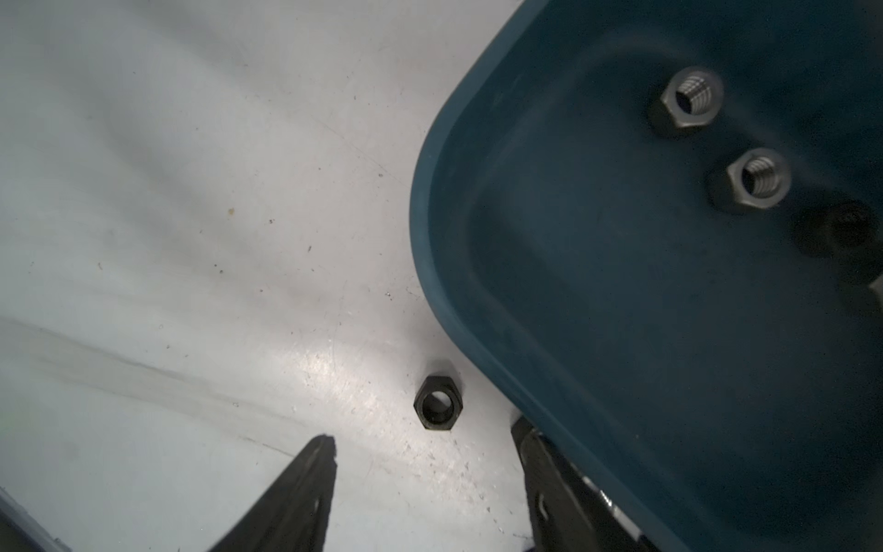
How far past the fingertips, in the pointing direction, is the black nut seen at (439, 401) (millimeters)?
47 mm
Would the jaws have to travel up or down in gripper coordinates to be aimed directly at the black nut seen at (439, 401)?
down
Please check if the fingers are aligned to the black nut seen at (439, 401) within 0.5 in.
nope
